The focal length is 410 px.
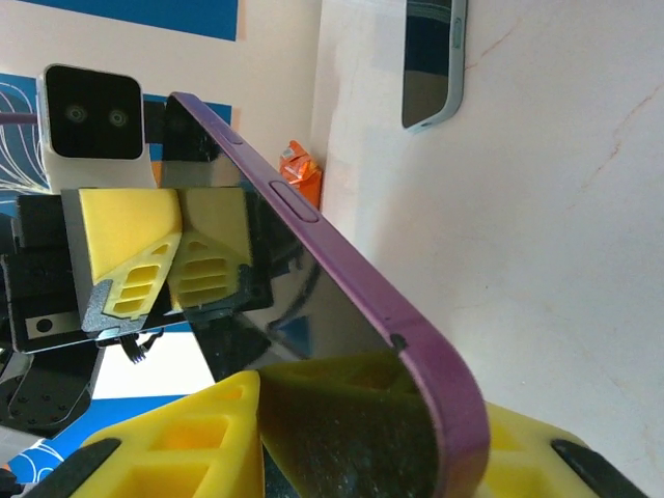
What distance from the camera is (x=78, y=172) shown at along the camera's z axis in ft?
0.654

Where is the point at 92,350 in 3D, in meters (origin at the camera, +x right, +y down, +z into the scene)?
(-0.163, 0.070, 0.278)

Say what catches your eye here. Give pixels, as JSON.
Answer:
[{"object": "slim purple-rimmed phone", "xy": [323, 301]}]

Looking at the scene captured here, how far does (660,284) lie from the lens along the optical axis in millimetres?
153

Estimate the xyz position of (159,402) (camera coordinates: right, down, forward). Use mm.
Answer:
(-317, 284, 752)

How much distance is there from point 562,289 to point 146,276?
0.608ft

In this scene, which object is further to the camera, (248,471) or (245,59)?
(245,59)

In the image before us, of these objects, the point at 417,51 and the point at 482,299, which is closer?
the point at 482,299

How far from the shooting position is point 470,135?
0.268 meters

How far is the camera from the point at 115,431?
65mm

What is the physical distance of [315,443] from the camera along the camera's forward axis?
71mm

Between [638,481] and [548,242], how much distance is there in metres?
0.105

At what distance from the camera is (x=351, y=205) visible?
0.482 metres

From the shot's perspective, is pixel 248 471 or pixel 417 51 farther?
pixel 417 51

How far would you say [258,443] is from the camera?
0.069 metres

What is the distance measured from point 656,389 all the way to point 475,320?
10.7 centimetres

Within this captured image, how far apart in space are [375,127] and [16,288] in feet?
1.124

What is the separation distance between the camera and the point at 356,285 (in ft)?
0.202
